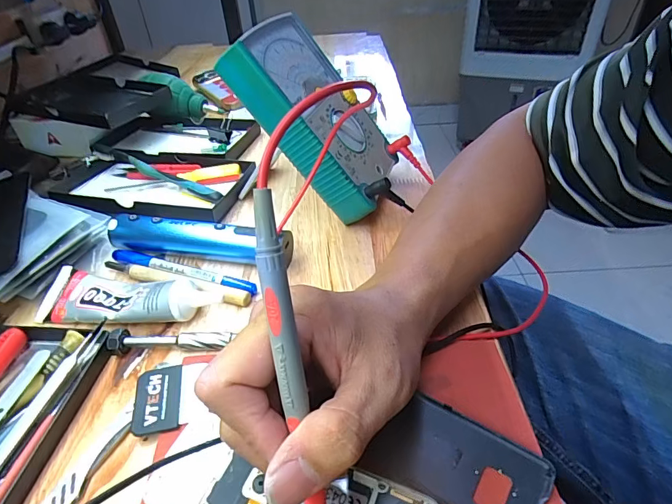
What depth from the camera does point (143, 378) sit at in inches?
9.78

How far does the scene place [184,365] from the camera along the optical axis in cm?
25.5

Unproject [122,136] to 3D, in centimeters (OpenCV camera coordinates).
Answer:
(-27.0, -14.6, 53.0)

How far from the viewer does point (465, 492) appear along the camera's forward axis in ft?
0.65

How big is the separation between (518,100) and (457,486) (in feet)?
6.10

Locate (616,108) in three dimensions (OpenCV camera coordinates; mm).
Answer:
(182, -93, 277)

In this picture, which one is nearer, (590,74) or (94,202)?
(590,74)

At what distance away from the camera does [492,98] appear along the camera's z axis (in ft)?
5.69

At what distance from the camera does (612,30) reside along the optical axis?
1.81 meters

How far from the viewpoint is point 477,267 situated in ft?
0.91

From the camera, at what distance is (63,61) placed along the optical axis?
77.6cm

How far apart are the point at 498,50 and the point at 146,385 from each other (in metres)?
1.90

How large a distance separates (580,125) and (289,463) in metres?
0.30

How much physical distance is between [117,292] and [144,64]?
2.028 feet

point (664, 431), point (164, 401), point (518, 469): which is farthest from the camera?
point (664, 431)

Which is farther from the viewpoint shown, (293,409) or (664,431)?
(664,431)

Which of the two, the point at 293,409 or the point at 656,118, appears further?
the point at 656,118

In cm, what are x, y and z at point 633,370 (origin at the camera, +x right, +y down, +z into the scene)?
(29.5, 11.7, 42.5)

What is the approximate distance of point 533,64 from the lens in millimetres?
1625

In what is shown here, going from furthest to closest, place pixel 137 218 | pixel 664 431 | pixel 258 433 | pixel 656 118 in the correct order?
pixel 664 431 > pixel 137 218 > pixel 656 118 > pixel 258 433

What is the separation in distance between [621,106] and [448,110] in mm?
2135

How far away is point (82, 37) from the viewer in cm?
74.5

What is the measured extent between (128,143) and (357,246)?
357 mm
